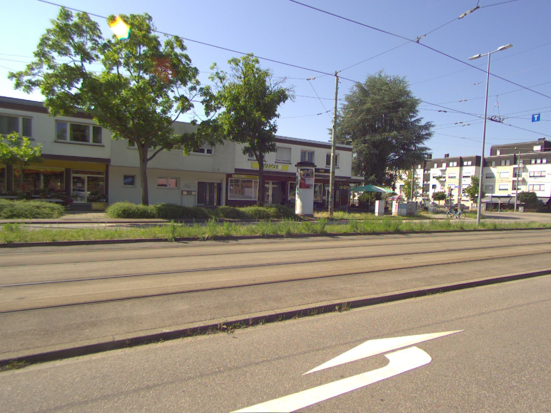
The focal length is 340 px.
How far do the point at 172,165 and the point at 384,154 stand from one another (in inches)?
1251

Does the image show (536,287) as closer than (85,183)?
Yes

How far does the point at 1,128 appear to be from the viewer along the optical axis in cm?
2212

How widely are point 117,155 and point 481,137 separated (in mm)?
24731

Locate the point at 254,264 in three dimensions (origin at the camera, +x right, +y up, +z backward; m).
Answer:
(-0.47, -1.23, -7.46)

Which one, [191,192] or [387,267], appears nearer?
[387,267]

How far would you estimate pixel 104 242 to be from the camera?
9205 millimetres

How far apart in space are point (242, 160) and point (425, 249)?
869 inches

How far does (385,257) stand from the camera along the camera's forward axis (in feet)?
29.4

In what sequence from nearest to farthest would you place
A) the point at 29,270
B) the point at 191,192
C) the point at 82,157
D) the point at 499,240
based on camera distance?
the point at 29,270, the point at 499,240, the point at 82,157, the point at 191,192

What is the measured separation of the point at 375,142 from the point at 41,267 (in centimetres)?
4708

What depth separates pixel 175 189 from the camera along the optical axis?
2962 cm

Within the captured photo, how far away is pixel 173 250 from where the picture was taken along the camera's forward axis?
8814 mm

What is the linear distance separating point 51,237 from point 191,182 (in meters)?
21.6

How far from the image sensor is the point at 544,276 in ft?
25.7

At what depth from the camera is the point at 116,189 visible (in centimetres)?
2715

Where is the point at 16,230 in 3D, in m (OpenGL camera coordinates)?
(-6.99, -0.63, -9.04)

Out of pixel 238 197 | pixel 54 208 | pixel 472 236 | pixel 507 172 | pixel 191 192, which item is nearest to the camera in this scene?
pixel 472 236

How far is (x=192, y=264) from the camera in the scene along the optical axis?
7.11 meters

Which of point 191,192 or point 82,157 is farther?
point 191,192

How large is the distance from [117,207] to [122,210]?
12.1 inches

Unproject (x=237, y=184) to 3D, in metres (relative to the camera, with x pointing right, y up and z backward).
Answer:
(-4.45, 2.46, -38.91)

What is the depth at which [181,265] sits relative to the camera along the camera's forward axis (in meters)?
7.08
